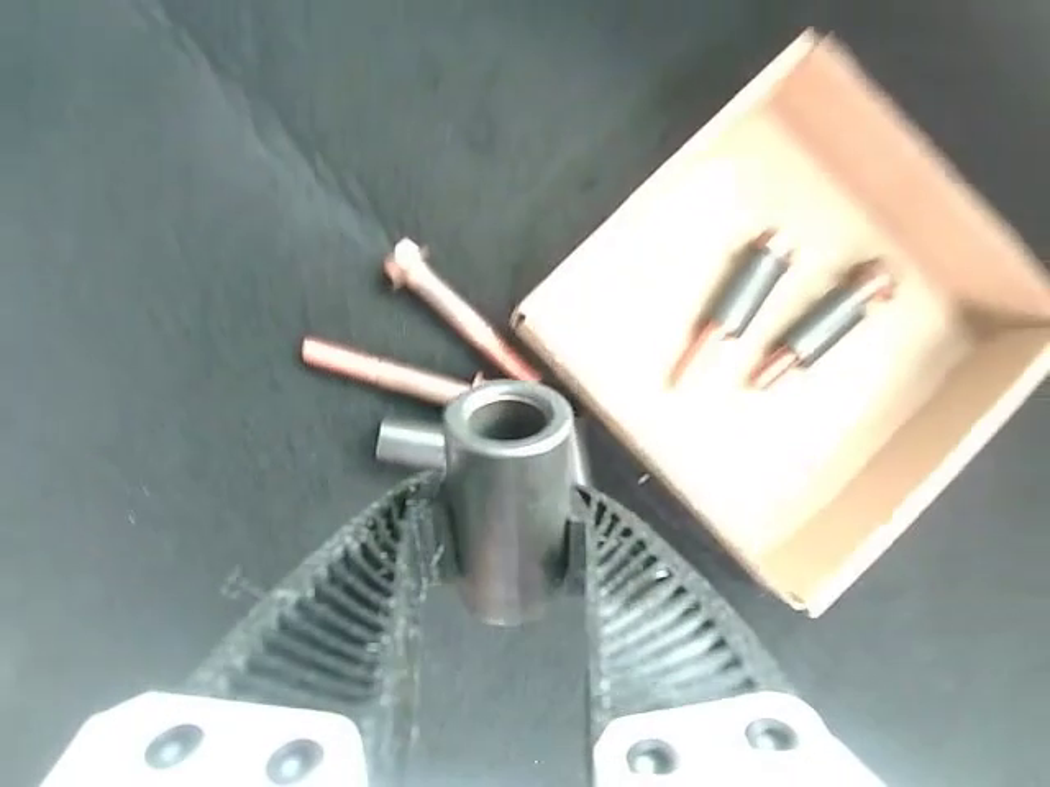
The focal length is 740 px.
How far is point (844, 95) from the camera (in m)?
0.281
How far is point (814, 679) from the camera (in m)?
0.308
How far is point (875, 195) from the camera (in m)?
0.303
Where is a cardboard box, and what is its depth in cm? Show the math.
Location: (689, 451)
Endpoints: (657, 170), (957, 472)
Apparent size = sqrt((957 - 657)^2 + (472 - 170)^2) = 426 px
True size ≈ 15.7 cm
Distance = focal length * true size / apparent size = 740 * 15.7 / 426 = 27.3 cm
